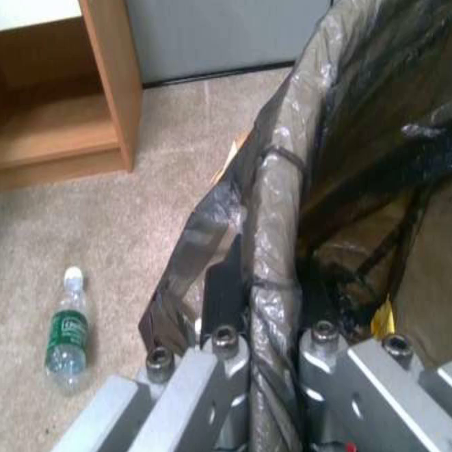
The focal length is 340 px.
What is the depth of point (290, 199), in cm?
11.7
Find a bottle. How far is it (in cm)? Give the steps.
Pixel: (69, 325)
Opposite edges: (51, 328), (88, 331)
Size in pixels = √((88 − 51)² + (331 − 328)²) = 37 px
Physical size ≈ 6.1 cm
Depth = focal length × physical size / size in pixels = 340 × 6.1 / 37 = 56.1 cm
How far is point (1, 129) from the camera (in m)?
0.87
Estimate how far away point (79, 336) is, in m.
0.57
